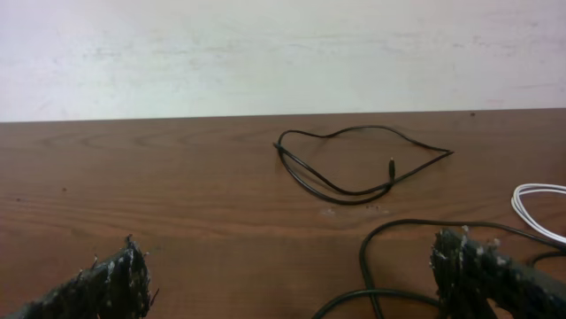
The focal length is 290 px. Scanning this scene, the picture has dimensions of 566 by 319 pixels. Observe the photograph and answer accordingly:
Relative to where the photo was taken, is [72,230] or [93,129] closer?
[72,230]

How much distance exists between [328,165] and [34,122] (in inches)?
26.99

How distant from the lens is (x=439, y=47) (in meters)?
0.52

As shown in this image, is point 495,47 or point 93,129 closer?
point 495,47

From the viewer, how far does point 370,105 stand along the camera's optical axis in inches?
23.00

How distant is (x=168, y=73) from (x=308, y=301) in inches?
20.14

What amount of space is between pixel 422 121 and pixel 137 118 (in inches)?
23.66

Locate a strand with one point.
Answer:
[416, 221]

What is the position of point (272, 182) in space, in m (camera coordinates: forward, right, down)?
(0.415, -0.011, 0.035)

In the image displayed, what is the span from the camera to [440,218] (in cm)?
33.5

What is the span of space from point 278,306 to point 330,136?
33.1 centimetres

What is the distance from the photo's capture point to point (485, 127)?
52.0 centimetres

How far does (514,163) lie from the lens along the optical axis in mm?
419

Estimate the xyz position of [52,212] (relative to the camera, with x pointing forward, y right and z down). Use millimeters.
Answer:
(384, -308, 73)

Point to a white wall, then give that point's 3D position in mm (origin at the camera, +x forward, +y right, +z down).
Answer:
(283, 53), at (548, 6, -200)

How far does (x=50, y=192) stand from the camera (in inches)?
16.61

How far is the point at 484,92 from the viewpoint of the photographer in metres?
0.55

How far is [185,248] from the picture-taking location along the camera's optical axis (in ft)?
1.04

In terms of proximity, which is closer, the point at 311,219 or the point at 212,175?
the point at 311,219
